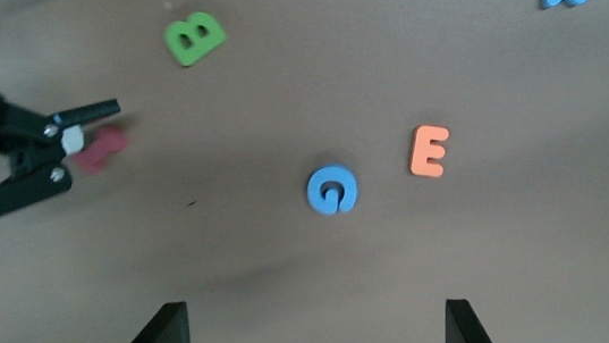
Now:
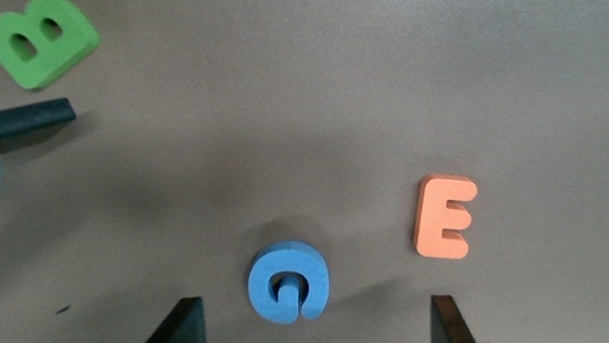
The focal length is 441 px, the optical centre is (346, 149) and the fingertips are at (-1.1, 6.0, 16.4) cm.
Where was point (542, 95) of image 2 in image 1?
[490, 78]
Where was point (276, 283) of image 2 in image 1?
[324, 189]
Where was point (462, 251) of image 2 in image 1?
[439, 172]
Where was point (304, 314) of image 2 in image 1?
[341, 208]
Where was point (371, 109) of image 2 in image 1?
[385, 83]
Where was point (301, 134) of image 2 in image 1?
[342, 97]
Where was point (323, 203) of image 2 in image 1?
[354, 141]
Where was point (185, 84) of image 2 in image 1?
[274, 65]
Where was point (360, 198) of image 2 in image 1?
[376, 138]
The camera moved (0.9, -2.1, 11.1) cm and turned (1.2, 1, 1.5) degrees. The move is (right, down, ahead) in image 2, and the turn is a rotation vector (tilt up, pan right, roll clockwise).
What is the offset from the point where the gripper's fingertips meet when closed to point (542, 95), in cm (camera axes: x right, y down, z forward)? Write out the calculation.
Same point in image 1: (490, 78)
Lens distortion: small
Without the rotation = (490, 78) rotated by (-1.2, -1, -1.5) degrees = (479, 84)
Parallax in x = 479 - 542 = -63 px
Pixels from centre = 479 - 346 = 133 px
Depth = (focal length · move right - pixels from centre · move ahead) / parallax = (441 · 0.9 - 133 · 11.1) / (-63) = (396.9 - 1476.3) / (-63) = -1079.4 / (-63) = 17.1 cm
Right of the camera = (x - centre x) · depth / focal length = (542 - 346) · 17.1 / 441 = 7.6 cm
Down from the camera = (y - centre y) · depth / focal length = (95 - 149) · 17.1 / 441 = -2.1 cm
Offset = (right, down, depth) - fingertips = (7.6, -2.1, 17.1) - (-1.1, 6.0, 16.4) = (8.7, -8.1, 0.7) cm
Between the fingers? no
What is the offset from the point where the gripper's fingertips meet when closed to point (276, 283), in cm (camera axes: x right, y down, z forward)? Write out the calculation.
Same point in image 1: (324, 189)
Lens distortion: small
Without the rotation = (324, 189) rotated by (-1.2, -1, -1.5) degrees = (317, 199)
Parallax in y = 199 - 283 = -84 px
Pixels from centre = 199 - 149 = 50 px
Depth = (focal length · move down - pixels from centre · move ahead) / parallax = (441 · (-2.1) - 50 · 11.1) / (-84) = (-926.1 - 555) / (-84) = -1481.1 / (-84) = 17.6 cm
Right of the camera = (x - centre x) · depth / focal length = (276 - 346) · 17.6 / 441 = -2.8 cm
Down from the camera = (y - centre y) · depth / focal length = (283 - 149) · 17.6 / 441 = 5.3 cm
Offset = (right, down, depth) - fingertips = (-2.8, 5.3, 17.6) - (-1.1, 6.0, 16.4) = (-1.7, -0.7, 1.2) cm
Between the fingers? maybe
